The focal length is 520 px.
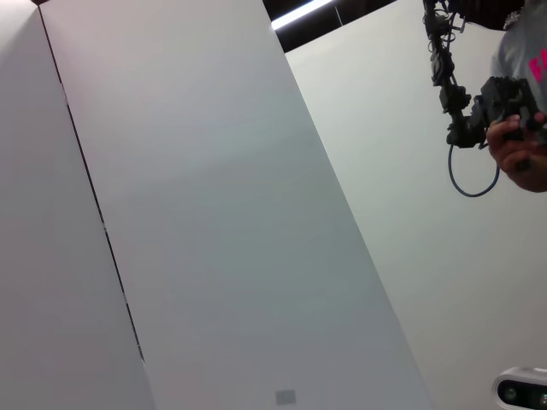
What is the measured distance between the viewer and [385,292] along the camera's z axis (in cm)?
79.9

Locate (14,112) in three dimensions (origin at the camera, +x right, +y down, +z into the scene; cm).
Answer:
(-38.3, -14.4, 79.5)

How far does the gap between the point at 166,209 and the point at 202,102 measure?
195mm

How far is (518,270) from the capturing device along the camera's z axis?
94.10 inches

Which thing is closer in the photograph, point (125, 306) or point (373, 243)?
point (125, 306)

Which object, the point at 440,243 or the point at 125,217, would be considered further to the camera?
the point at 440,243

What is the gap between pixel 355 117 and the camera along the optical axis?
2894 millimetres

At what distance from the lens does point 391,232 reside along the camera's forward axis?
2.668m

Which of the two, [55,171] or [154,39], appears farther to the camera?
[154,39]

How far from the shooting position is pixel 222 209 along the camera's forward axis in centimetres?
85.9

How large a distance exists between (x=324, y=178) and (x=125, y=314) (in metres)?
0.389

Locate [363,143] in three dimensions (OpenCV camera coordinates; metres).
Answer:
(0.522, -0.345, 2.835)

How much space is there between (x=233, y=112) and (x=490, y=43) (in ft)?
7.346

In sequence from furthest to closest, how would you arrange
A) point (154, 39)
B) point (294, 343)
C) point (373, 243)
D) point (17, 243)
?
1. point (373, 243)
2. point (154, 39)
3. point (294, 343)
4. point (17, 243)

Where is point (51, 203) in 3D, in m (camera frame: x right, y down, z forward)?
(-0.324, -0.005, 0.788)

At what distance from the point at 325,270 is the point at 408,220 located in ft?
6.337

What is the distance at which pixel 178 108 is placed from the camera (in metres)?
0.903

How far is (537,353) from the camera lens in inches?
90.09

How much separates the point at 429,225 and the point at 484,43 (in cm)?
97.0

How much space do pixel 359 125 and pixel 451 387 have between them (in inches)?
55.22

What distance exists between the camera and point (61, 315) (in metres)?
0.709

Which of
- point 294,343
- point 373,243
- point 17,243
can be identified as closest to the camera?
point 17,243

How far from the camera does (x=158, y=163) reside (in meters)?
0.890
